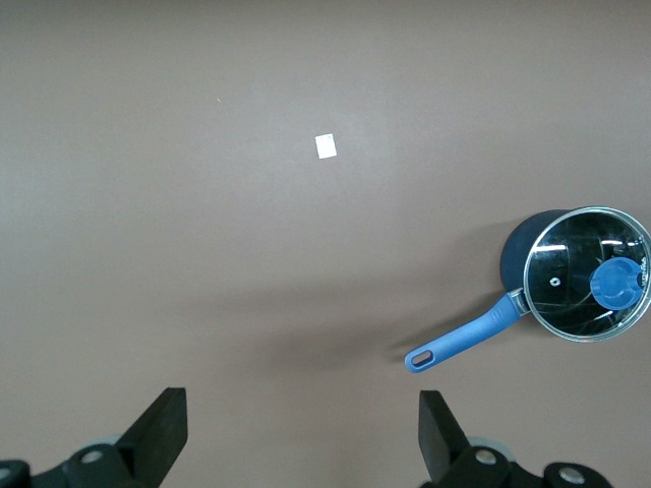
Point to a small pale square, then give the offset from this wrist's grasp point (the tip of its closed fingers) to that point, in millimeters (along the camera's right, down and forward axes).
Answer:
(326, 147), offset (7, -203, 386)

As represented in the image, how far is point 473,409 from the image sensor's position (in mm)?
594

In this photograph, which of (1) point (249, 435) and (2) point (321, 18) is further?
(1) point (249, 435)

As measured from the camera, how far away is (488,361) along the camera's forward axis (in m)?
0.587

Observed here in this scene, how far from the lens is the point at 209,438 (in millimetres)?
595

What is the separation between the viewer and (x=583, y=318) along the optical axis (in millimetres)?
505

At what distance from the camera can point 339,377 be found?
586mm

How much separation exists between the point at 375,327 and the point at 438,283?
0.113m

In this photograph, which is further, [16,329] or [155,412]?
[16,329]

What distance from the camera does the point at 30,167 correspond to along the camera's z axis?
54.8 centimetres

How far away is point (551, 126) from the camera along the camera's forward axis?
1.806 feet

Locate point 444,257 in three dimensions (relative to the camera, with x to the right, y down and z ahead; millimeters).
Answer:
(166, 13, 569)

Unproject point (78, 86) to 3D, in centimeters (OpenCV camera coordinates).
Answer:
(-34.4, -22.2, 53.7)

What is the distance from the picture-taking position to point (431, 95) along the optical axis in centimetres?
54.4

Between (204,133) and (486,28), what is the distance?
413 mm

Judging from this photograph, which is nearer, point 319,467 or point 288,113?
point 288,113

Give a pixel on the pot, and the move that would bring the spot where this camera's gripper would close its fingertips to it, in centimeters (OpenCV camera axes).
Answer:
(589, 272), offset (33.6, -3.2, 32.3)

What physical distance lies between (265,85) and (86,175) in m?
0.281

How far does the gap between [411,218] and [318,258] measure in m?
0.144
